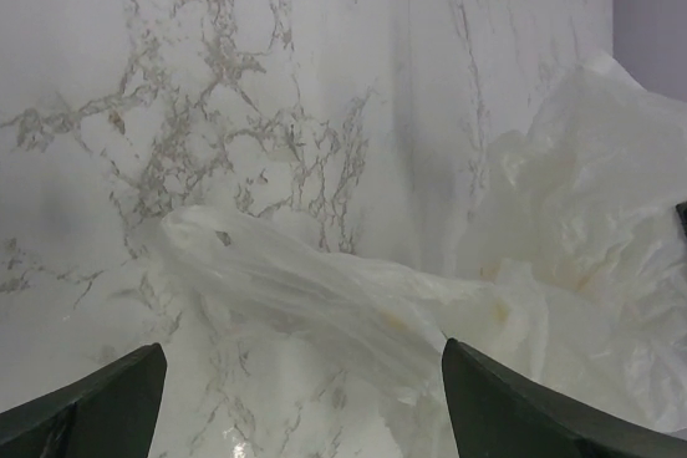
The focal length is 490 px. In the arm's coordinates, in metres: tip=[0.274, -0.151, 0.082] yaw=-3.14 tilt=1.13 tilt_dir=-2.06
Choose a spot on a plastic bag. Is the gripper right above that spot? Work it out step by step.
Plastic bag: at (604, 298)
Spot straight below the gripper: (174, 345)
Gap right in the image ≈ 0.139 m
Gap up in the image ≈ 0.019 m
Image right, in the arm's axes = (cos(yaw), sin(yaw)) = (cos(-3.14), sin(-3.14)) = (-1.000, -0.002)
Image up, in the arm's axes = (-sin(yaw), cos(yaw)) = (0.002, -1.000)
Move = gap right · image right + gap up · image up = 0.139 · (-1.000, -0.002) + 0.019 · (0.002, -1.000) = (-0.139, -0.019) m
Goal = tip + move = (0.274, -0.151) + (-0.139, -0.019) = (0.135, -0.170) m
Distance to move = √((-0.139)² + (-0.019)²) = 0.140 m
Lined up (within 0.02 m)? 0.140 ≥ 0.02, so no
